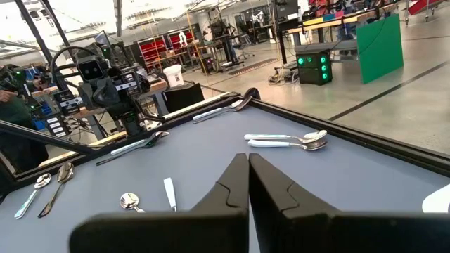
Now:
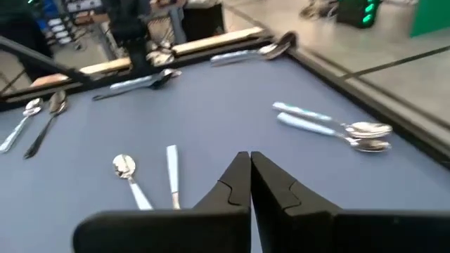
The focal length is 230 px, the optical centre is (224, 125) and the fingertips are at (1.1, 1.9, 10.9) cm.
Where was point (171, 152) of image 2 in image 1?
[167, 182]
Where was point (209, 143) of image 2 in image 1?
[198, 172]
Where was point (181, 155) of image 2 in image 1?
[177, 184]
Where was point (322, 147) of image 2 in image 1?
[284, 155]
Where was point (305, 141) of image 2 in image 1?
[270, 154]
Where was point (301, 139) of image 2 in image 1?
[267, 153]
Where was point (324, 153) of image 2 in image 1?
[285, 158]
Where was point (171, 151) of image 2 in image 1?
[168, 182]
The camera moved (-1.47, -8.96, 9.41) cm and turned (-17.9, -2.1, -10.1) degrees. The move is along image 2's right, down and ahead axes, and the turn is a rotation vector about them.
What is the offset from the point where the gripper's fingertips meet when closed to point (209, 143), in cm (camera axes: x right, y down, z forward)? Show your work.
In image 1: (198, 172)
Lens distortion: small
With the camera's turn undone = (198, 172) rotated by (17.9, 2.1, 10.1) degrees = (205, 95)
Parallax in y = 95 − 143 = -48 px
Pixels from centre = 95 − 125 = -30 px
Depth = (focal length × move down − pixels from centre × move ahead) ÷ parallax = (230 × (-8.96) − (-30) × 9.41) ÷ (-48) = (-2060.8 − (-282.3)) ÷ (-48) = -1778.5 ÷ (-48) = 37.1 cm
Right of the camera = (x − centre x) × depth ÷ focal length = (209 − 224) × 37.1 ÷ 230 = -2.4 cm
Down from the camera = (y − centre y) × depth ÷ focal length = (143 − 125) × 37.1 ÷ 230 = 2.9 cm
From the fingertips = (right, down, depth) − fingertips = (-2.4, 2.9, 37.1) − (1.1, 1.9, 10.9) = (-3.5, 1.0, 26.2) cm
Between the fingers? no
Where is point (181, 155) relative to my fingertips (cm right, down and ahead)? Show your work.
In image 1: (177, 184)
Lens distortion: small
With the camera's turn undone = (177, 184) rotated by (17.9, 2.1, 10.1) degrees = (184, 103)
Parallax in y = 103 − 155 = -52 px
Pixels from centre = 103 − 125 = -22 px
Depth = (focal length × move down − pixels from centre × move ahead) ÷ parallax = (230 × (-8.96) − (-22) × 9.41) ÷ (-52) = (-2060.8 − (-207.02)) ÷ (-52) = -1853.78 ÷ (-52) = 35.6 cm
Right of the camera = (x − centre x) × depth ÷ focal length = (181 − 224) × 35.6 ÷ 230 = -6.7 cm
Down from the camera = (y − centre y) × depth ÷ focal length = (155 − 125) × 35.6 ÷ 230 = 4.6 cm
From the fingertips = (right, down, depth) − fingertips = (-6.7, 4.6, 35.6) − (1.1, 1.9, 10.9) = (-7.8, 2.7, 24.7) cm
Between the fingers? no
